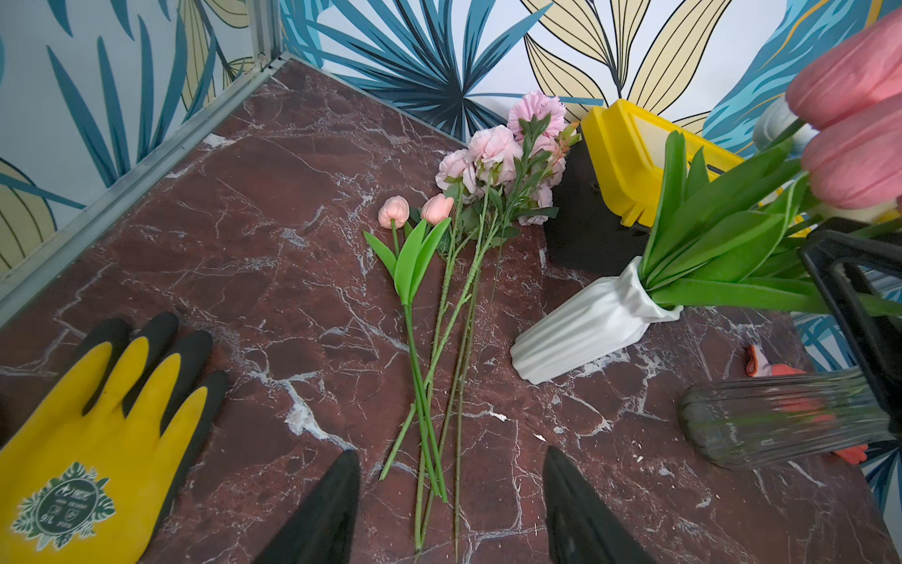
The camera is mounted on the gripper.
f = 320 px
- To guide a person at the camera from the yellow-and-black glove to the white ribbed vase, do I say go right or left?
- Right.
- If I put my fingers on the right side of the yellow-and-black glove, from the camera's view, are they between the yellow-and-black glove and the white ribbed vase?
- Yes.
